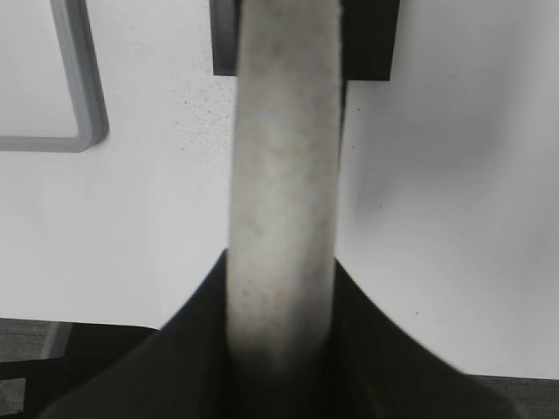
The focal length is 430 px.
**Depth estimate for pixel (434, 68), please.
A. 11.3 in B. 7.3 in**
B

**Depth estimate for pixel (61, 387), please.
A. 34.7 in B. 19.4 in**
B

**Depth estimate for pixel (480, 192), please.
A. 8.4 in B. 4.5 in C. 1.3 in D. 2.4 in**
A

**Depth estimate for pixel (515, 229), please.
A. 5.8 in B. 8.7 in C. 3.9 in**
B

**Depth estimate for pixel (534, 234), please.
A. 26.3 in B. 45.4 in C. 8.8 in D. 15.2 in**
C

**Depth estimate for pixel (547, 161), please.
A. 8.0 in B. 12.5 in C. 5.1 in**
A

